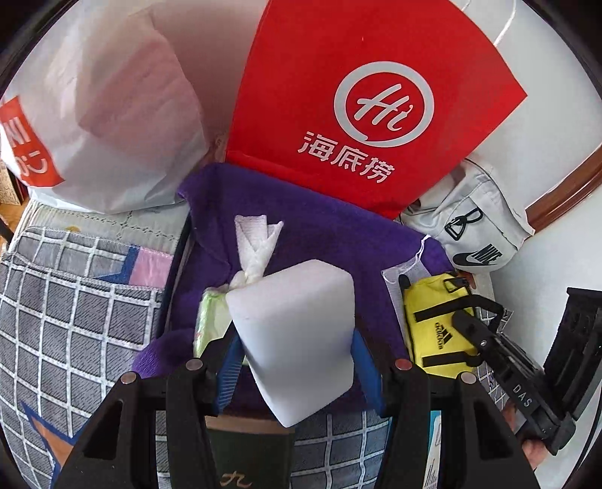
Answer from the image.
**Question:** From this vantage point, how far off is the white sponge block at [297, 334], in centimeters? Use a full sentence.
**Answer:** Along the camera's viewing axis, the white sponge block at [297, 334] is 9.5cm out.

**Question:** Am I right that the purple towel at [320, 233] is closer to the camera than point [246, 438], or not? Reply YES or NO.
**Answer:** NO

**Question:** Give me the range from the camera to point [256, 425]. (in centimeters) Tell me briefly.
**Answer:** Point [256, 425] sits 11.5cm from the camera.

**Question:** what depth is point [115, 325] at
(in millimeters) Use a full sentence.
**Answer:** Seen from the camera, point [115, 325] lies at a depth of 148mm.

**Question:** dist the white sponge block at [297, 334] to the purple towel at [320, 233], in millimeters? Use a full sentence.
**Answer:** In the real scene, the white sponge block at [297, 334] and the purple towel at [320, 233] are separated by 175mm, point to point.

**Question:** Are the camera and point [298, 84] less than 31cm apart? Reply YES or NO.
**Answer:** YES

